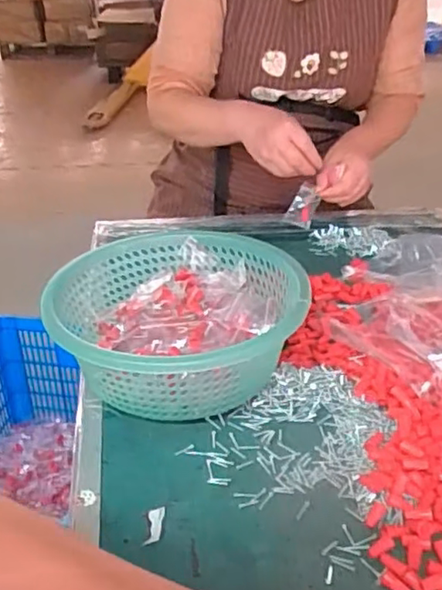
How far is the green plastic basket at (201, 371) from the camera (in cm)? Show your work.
Endpoints: (40, 312), (308, 312)
Actual size ≈ 29.4 cm
Apparent size = 308 - 40 = 268 px
Focal length ≈ 610 px
Distance from the camera = focal length * actual size / apparent size = 610 * 29.4 / 268 = 66.9 cm
